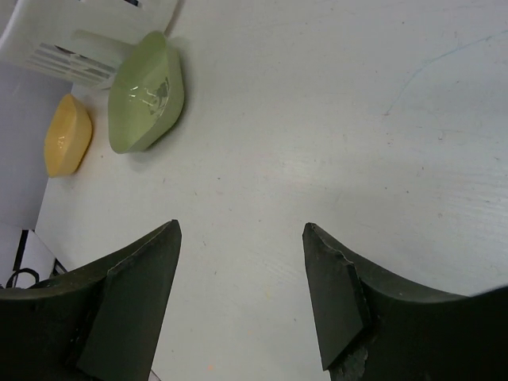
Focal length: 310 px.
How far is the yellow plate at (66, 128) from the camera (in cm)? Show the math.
True size ≈ 14.7 cm
Edge pixels: (52, 177), (81, 104)
Size in the image = √((81 − 52)² + (177 − 104)²) = 79 px
Distance = focal length × true size ÷ size in the image = 310 × 14.7 ÷ 79 = 57.7 cm
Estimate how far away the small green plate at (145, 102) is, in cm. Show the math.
True size ≈ 14.8 cm
Edge pixels: (146, 36), (146, 148)
Size in the image = 148 − 36 = 112 px
Distance = focal length × true size ÷ size in the image = 310 × 14.8 ÷ 112 = 41.0 cm
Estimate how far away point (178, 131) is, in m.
0.381
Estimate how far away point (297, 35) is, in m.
0.281
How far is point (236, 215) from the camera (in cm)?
29.6
